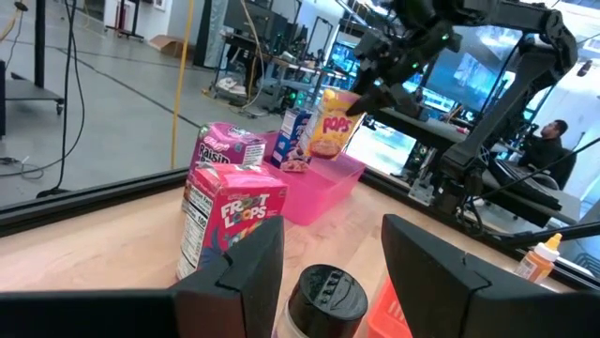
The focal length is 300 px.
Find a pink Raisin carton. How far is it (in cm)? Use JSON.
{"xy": [228, 145], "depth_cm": 33.6}
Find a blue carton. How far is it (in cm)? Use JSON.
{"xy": [291, 160], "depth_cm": 62.5}
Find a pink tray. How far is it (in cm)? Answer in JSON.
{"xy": [322, 196], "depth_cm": 43.3}
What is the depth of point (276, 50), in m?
4.430
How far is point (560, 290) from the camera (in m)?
0.561
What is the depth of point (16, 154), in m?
1.771
